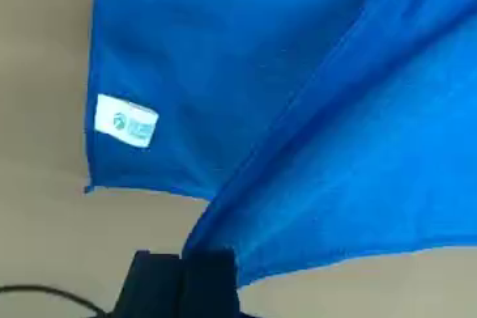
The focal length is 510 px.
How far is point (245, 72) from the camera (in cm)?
27.2
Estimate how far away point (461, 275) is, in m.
0.336
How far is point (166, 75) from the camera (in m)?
0.272
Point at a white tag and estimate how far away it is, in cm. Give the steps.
Pixel: (124, 122)
Opposite edges: (96, 112), (153, 131)
Apparent span = sqrt((153 - 96)**2 + (131 - 112)**2) = 60 px
Physical span ~ 3.3 cm
Distance = focal length * physical span / apparent span = 510 * 3.3 / 60 = 28.1 cm
